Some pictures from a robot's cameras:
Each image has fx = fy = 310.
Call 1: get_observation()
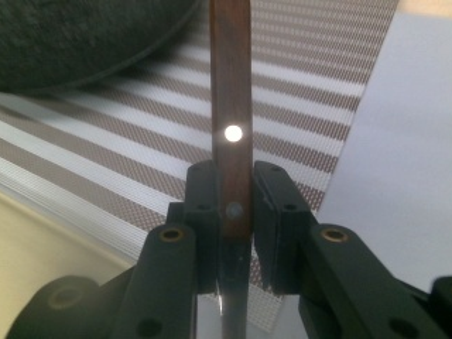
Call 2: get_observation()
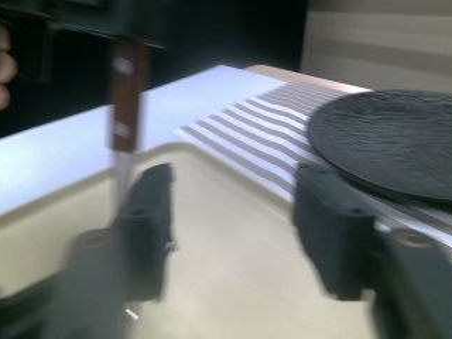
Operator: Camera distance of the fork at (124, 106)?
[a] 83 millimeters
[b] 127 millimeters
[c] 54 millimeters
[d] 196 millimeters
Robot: [b]
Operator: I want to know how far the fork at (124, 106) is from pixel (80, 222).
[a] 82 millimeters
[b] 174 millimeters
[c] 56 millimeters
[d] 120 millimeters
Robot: [b]
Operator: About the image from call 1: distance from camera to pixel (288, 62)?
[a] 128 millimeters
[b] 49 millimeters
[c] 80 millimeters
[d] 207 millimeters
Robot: [d]
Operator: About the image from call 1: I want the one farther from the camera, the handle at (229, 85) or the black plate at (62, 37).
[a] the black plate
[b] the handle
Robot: [a]
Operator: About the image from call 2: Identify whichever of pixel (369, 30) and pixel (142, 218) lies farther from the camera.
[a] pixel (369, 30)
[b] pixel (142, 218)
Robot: [a]
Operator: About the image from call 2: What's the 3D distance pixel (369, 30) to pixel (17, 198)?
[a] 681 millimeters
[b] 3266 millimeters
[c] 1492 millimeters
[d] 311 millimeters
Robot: [c]
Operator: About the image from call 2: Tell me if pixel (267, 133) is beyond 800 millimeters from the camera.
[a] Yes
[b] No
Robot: [b]
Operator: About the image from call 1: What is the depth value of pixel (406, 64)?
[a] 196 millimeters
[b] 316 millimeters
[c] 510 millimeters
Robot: [a]
